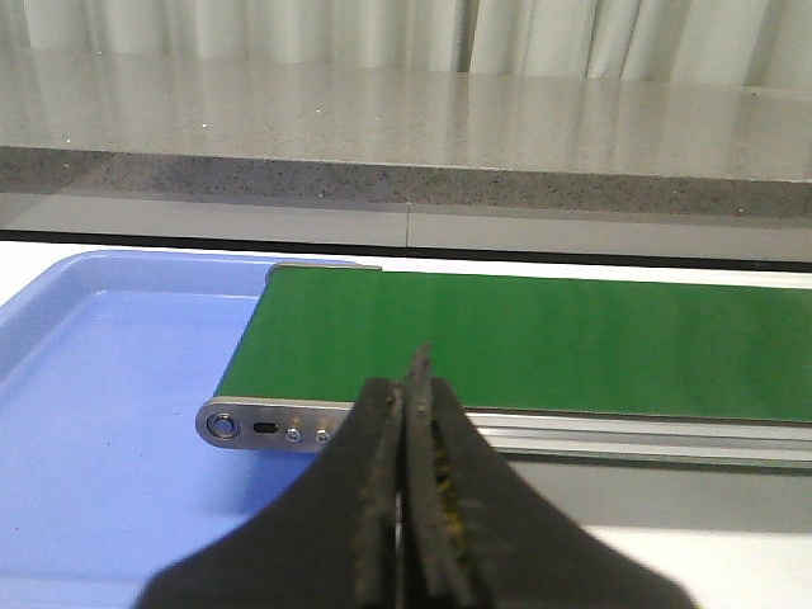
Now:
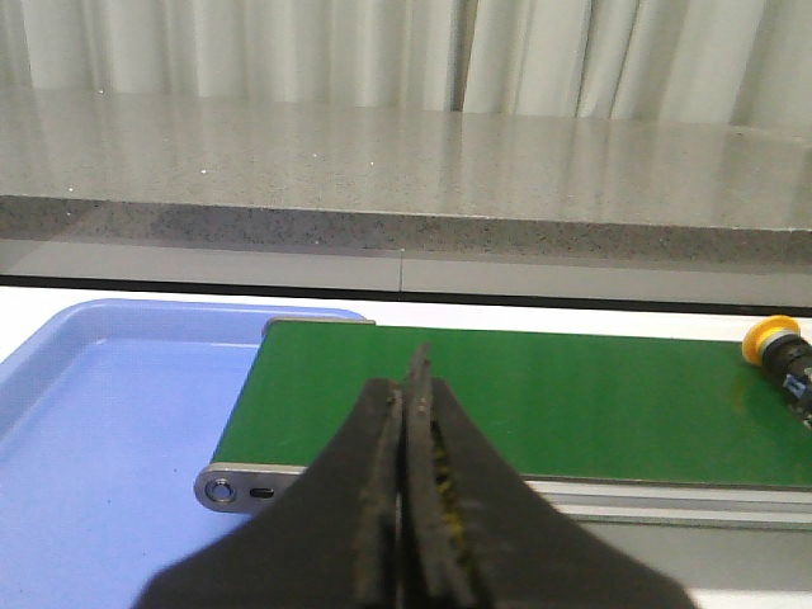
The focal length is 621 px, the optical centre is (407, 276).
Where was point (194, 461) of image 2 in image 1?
[195, 403]
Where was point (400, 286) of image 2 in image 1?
[406, 241]
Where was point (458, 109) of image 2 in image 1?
[465, 70]
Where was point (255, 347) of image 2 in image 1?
[256, 296]
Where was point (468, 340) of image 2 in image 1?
[477, 285]
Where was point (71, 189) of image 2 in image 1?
[69, 141]
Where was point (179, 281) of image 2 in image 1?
[180, 235]
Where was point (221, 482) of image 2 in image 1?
[223, 416]
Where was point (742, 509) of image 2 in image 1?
[763, 447]
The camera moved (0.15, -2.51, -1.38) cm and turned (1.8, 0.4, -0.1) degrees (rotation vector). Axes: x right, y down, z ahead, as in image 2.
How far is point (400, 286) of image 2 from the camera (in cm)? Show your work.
In image 1: (406, 241)
Lens distortion: small
Corrected for the turn = (406, 241) rotated by (-1.8, -0.4, 0.1) degrees = (402, 261)
Disparity in y = 261 - 286 = -25 px
Pixels from centre = 261 - 276 = -15 px
Depth = (focal length * move down - pixels from centre * move ahead) / disparity = (621 * (-2.51) - (-15) * (-1.38)) / (-25) = (-1558.71 - 20.7) / (-25) = -1579.41 / (-25) = 63.2 cm
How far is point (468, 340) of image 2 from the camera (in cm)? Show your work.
In image 1: (477, 285)
Lens distortion: small
Corrected for the turn = (477, 285) rotated by (-1.8, -0.4, 0.1) degrees = (473, 305)
Disparity in y = 305 - 340 = -35 px
Pixels from centre = 305 - 276 = 29 px
Depth = (focal length * move down - pixels from centre * move ahead) / disparity = (621 * (-2.51) - 29 * (-1.38)) / (-35) = (-1558.71 - (-40.02)) / (-35) = -1518.69 / (-35) = 43.4 cm
